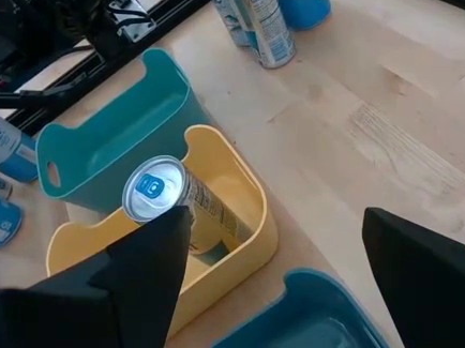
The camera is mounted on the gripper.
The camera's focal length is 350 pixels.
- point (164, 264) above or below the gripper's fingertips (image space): below
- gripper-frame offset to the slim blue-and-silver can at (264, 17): right by 11 mm, up by 66 mm, forward by 331 mm
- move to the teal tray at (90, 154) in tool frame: left by 231 mm, down by 114 mm, forward by 368 mm
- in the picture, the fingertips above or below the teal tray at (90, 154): below
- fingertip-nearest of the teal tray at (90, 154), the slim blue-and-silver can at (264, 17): slim blue-and-silver can
